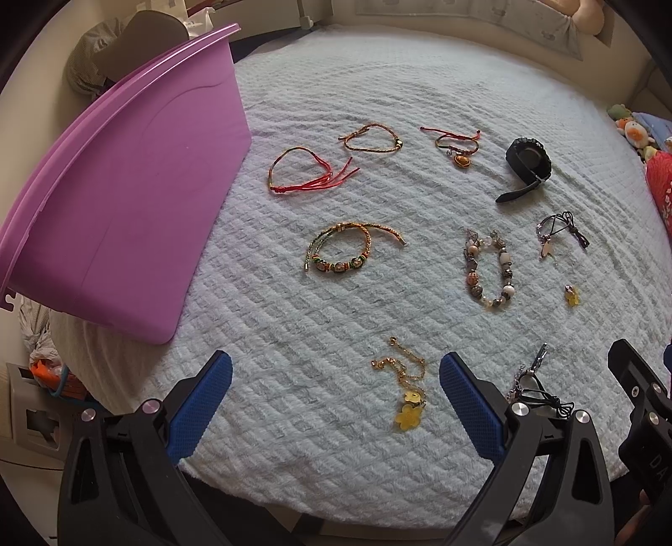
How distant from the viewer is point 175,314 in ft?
0.677

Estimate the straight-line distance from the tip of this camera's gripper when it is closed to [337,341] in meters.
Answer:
0.067

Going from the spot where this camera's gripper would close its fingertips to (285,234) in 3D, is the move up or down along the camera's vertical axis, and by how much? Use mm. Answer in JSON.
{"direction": "up", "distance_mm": 80}

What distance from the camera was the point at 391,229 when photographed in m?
0.234

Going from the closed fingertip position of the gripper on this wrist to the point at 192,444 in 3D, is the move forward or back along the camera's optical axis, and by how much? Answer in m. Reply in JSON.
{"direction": "back", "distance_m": 0.063}

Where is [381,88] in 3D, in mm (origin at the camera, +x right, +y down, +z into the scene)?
(83, -354, 373)

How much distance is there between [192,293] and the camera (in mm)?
227

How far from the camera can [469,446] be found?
150 millimetres

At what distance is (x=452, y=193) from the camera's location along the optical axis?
24.9 cm

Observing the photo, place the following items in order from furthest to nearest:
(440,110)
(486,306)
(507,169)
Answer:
1. (440,110)
2. (507,169)
3. (486,306)

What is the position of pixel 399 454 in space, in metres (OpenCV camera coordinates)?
(0.046, 0.128, 0.155)

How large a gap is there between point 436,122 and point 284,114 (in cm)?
24.2

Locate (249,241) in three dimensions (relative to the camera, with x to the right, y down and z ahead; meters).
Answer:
(-0.086, -0.039, 0.243)

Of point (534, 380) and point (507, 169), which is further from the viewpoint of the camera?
point (507, 169)

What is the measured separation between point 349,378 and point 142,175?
0.215 meters

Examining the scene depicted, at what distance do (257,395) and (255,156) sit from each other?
0.293 metres

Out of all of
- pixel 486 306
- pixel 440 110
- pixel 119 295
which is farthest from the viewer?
pixel 440 110

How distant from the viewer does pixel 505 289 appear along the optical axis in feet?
0.640

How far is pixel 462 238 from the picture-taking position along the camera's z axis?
0.229m

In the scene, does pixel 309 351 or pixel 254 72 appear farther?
pixel 254 72

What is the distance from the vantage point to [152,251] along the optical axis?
0.163 meters

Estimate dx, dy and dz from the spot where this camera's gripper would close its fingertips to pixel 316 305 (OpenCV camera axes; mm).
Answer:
(-16, -15, 80)

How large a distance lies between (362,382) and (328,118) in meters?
0.357

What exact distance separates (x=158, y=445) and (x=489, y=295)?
0.798 ft

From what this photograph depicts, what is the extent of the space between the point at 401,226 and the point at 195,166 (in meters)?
0.205

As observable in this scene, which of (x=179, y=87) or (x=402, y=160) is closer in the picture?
(x=179, y=87)

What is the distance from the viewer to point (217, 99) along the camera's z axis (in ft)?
0.656
